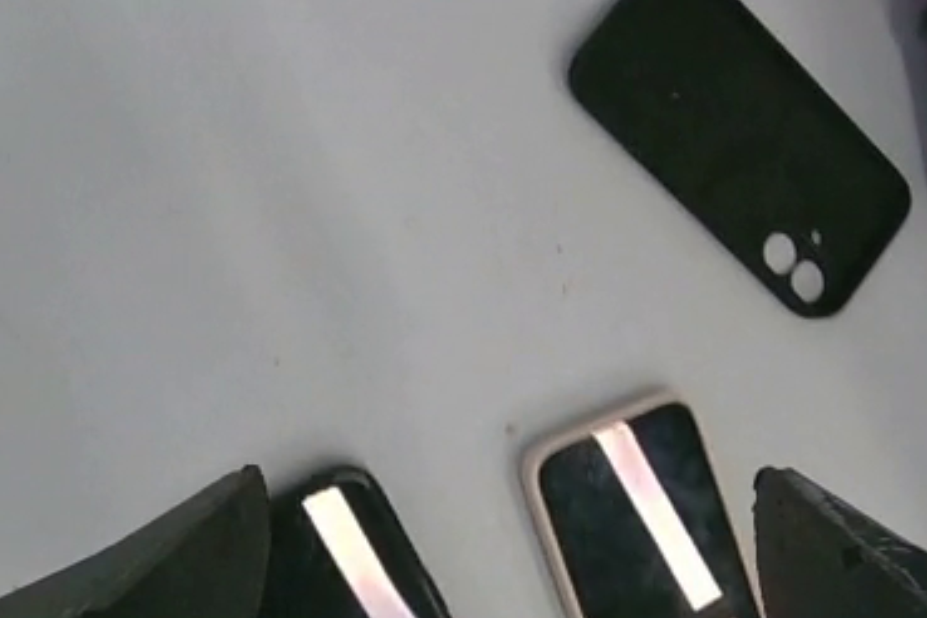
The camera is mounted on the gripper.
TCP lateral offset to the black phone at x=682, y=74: right by 7 centimetres
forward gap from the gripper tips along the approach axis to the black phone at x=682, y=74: 26 centimetres
